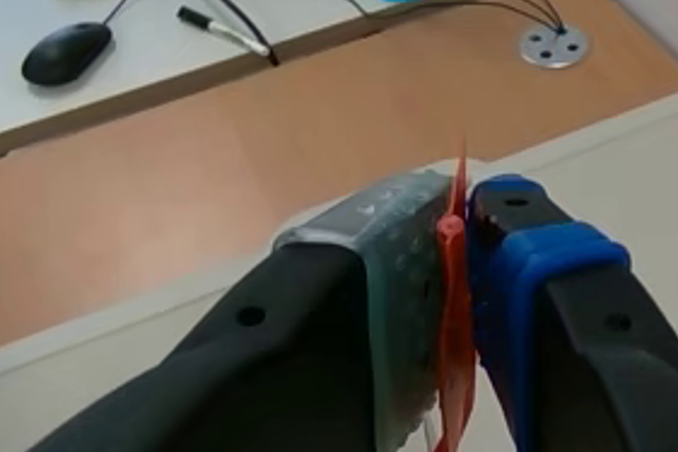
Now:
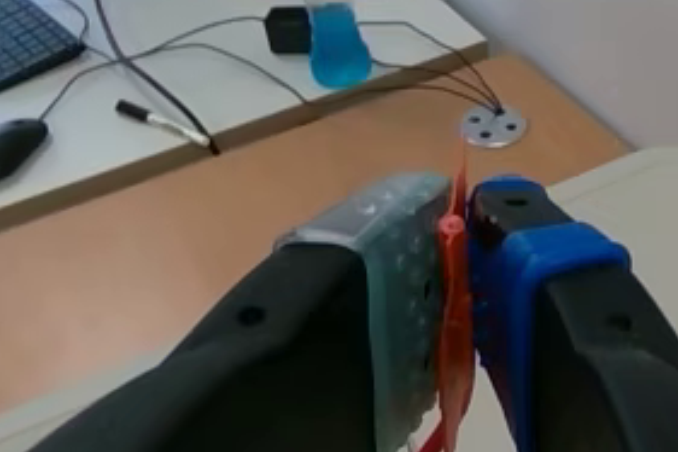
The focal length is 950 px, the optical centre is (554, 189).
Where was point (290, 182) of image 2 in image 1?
[349, 96]
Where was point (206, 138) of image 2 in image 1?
[266, 49]
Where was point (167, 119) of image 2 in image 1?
[228, 28]
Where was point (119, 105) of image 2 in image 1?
[181, 11]
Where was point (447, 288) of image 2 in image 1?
moved
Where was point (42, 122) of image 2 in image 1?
[106, 26]
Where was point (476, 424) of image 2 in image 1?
hidden
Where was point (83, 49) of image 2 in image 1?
out of view
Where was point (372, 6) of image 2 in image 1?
out of view
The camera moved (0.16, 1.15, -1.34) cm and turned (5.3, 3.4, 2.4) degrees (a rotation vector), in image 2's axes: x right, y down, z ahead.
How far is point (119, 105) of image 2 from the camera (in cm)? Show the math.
Match in image 1: (181, 11)
Lens distortion: small
Without the rotation = (181, 11) rotated by (-5.3, -3.4, -2.4) degrees = (114, 114)
Shift in y = 114 - 105 = 9 px, too small to triangulate
Estimated depth: about 102.9 cm
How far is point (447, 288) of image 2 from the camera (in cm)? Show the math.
Match in image 1: it moved, so can't triangulate
Estimated depth: about 12.4 cm
